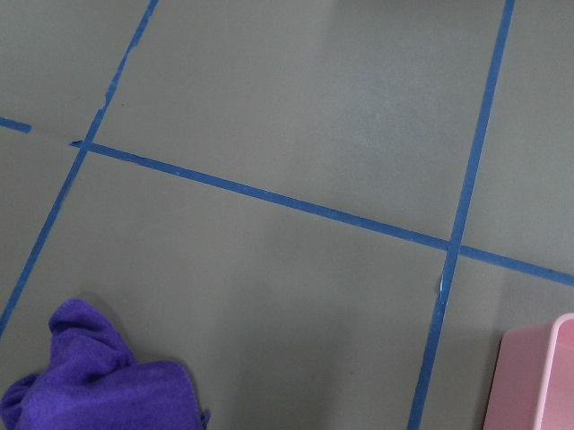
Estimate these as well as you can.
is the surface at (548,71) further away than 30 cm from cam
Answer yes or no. Yes
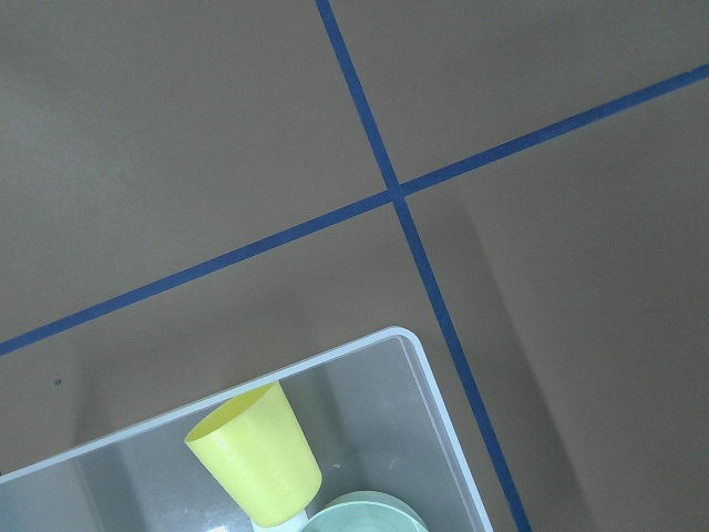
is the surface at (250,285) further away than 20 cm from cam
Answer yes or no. Yes
